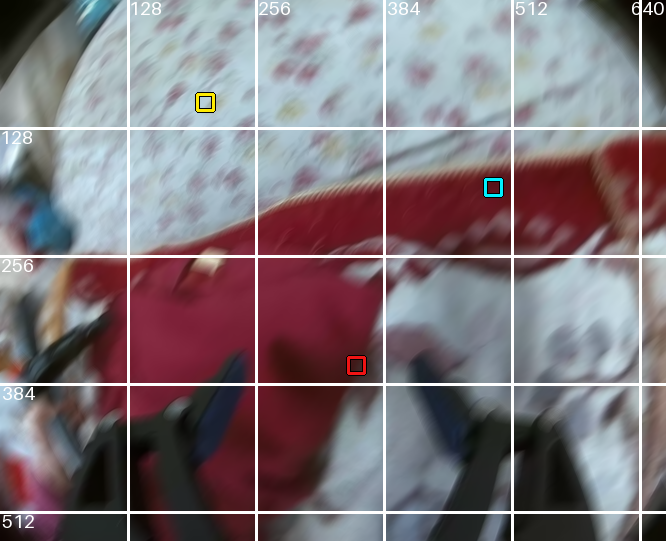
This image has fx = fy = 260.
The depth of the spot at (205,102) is 23 centimeters.
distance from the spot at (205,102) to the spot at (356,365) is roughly 34 centimeters
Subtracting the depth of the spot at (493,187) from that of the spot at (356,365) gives -4 centimeters.
